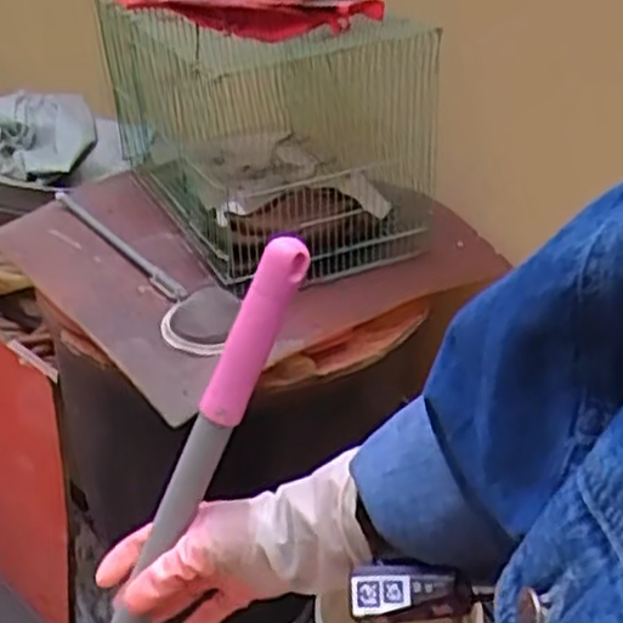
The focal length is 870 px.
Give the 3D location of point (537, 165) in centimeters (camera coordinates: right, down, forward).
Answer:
(37.9, -24.5, 148.8)

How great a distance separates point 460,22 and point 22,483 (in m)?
1.176

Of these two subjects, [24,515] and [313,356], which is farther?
[24,515]

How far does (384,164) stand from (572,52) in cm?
38.6

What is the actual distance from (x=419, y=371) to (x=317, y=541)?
1.118 metres

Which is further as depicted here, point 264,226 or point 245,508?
point 264,226

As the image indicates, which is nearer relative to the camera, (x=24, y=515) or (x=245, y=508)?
(x=245, y=508)

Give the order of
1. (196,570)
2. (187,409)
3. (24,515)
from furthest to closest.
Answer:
(24,515) > (187,409) > (196,570)

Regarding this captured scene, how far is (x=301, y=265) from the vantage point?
1.804 ft

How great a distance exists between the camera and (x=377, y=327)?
3.933 feet

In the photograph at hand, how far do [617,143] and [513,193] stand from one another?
240 millimetres

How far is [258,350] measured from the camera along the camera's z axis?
564 mm

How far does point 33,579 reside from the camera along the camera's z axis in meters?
1.753

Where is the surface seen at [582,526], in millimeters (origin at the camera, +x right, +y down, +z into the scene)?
(79, 63, 257)

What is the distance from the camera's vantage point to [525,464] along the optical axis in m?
0.340

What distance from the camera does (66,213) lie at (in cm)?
145.1

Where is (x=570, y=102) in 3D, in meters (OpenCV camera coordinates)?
(0.435, -0.352, 1.493)

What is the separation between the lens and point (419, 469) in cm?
50.0

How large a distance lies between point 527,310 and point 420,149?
3.370 feet

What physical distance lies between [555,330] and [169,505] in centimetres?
39.0

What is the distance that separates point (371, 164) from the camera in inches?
51.05

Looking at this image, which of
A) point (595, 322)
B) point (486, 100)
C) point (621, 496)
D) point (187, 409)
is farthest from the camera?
point (486, 100)

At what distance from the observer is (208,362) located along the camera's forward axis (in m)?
1.110
